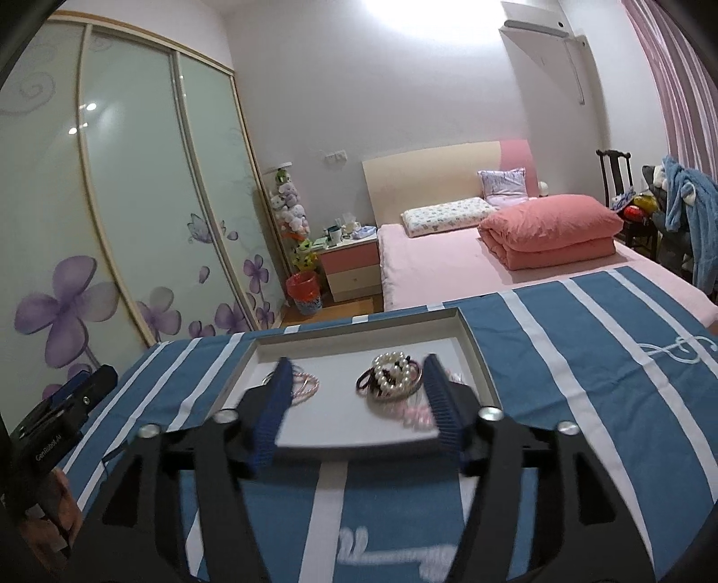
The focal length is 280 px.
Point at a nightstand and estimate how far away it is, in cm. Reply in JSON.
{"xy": [350, 264], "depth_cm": 205.2}
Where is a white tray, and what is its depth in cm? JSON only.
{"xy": [337, 419], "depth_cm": 28.2}
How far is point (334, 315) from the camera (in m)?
2.038
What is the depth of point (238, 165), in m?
1.818
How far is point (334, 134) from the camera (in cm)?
196.0
